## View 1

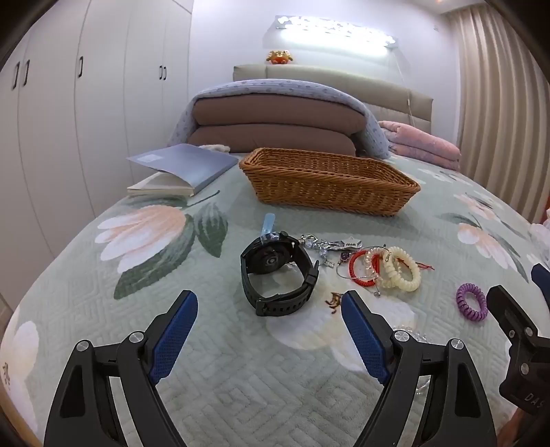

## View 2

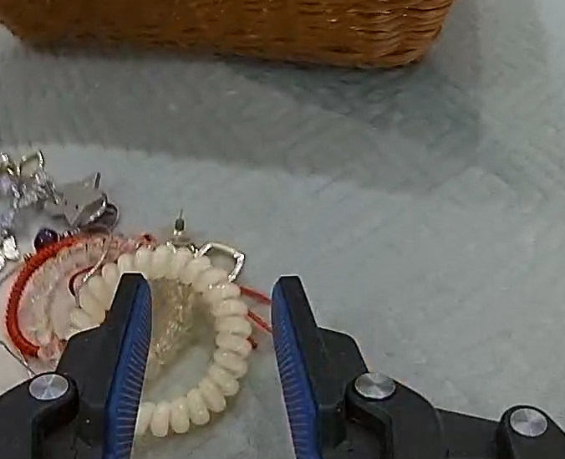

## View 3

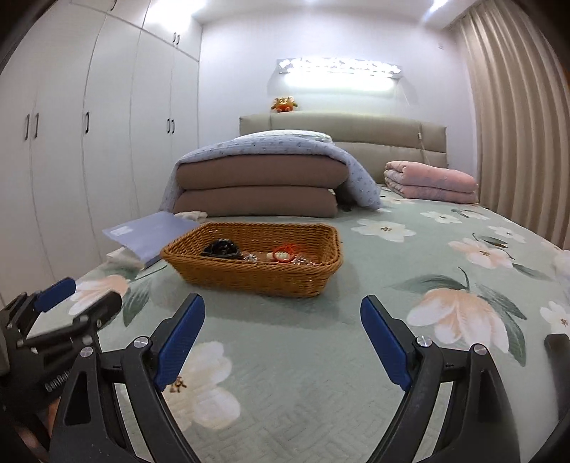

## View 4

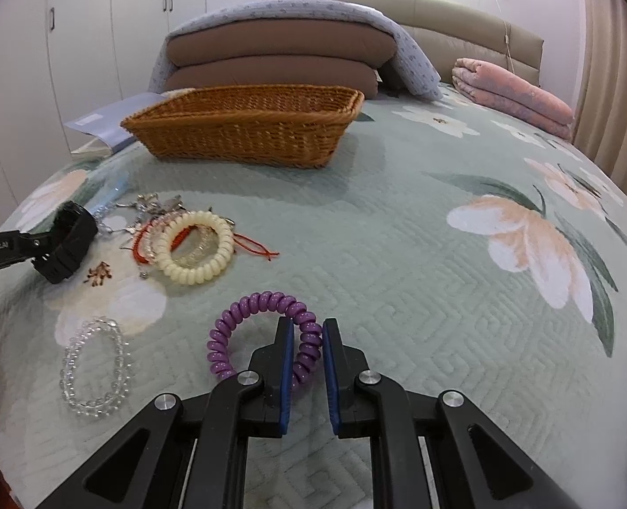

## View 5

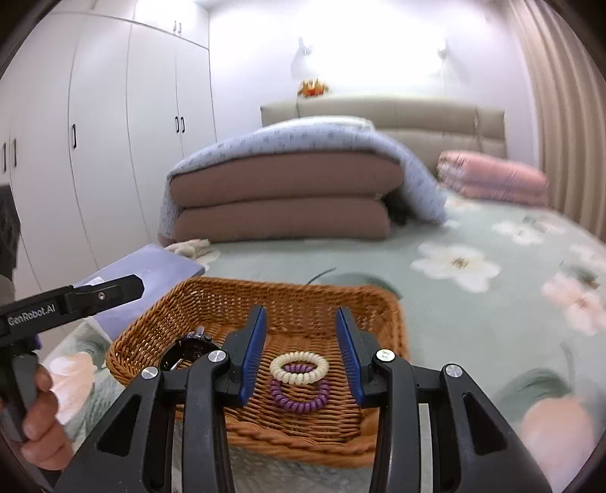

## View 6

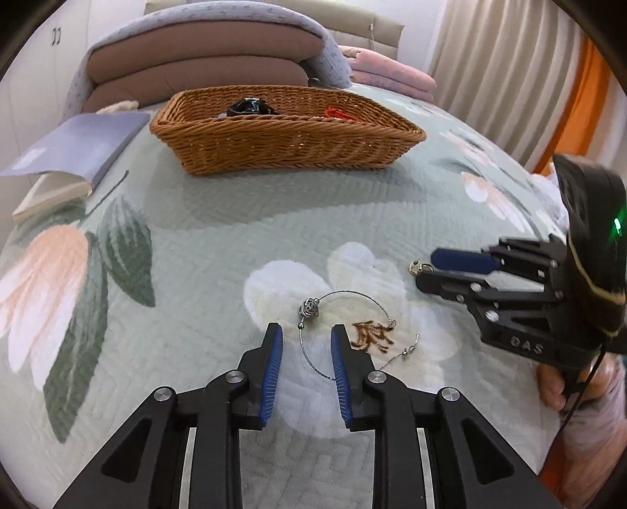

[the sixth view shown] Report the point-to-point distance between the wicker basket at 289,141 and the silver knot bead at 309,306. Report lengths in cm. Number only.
15.0
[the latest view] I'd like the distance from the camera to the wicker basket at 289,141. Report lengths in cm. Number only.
19.5
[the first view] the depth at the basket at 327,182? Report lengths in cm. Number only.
28.2
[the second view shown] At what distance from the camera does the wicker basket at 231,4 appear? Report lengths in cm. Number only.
19.2
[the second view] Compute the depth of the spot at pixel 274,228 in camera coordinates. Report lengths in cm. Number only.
17.4
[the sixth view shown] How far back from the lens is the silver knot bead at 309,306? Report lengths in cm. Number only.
13.5
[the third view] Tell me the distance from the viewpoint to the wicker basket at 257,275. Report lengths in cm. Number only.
29.7
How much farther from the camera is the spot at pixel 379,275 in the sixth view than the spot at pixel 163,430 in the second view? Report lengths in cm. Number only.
3.3
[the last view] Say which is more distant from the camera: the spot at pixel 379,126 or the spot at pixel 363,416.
spot at pixel 379,126
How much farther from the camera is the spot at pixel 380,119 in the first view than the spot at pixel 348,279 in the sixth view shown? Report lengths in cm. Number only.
130.9
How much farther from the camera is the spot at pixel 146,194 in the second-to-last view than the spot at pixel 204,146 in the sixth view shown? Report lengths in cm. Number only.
96.6
